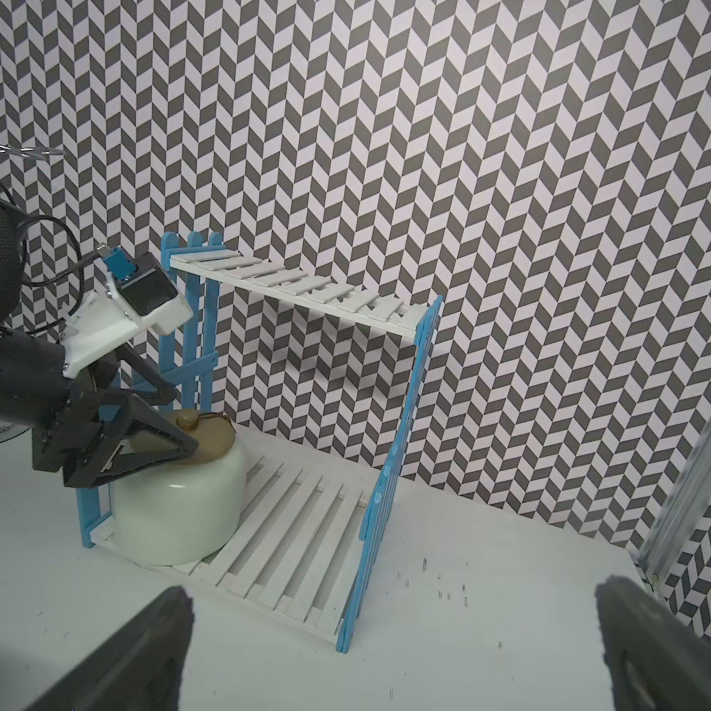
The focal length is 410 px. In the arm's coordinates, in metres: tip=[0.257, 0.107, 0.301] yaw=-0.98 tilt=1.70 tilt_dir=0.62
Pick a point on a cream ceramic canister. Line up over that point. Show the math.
Cream ceramic canister: at (180, 511)
Where the gripper would land: below the image
Offset right in the image ≈ -0.145 m
Offset up in the image ≈ 0.248 m
Image right, in the arm's axes = (cos(yaw), sin(yaw)) = (cos(-0.98), sin(-0.98)) = (0.557, -0.830)
Image up, in the arm's axes = (-sin(yaw), cos(yaw)) = (0.830, 0.557)
Move = offset right × image right + offset up × image up = -0.145 × (0.557, -0.830) + 0.248 × (0.830, 0.557) = (0.125, 0.258) m
New position = tip + move = (0.257, 0.107) + (0.125, 0.258) = (0.382, 0.365) m
Length of the move = √(0.125² + 0.258²) = 0.287 m
Lined up before the move (within 0.02 m)? 0.287 ≥ 0.02, so no
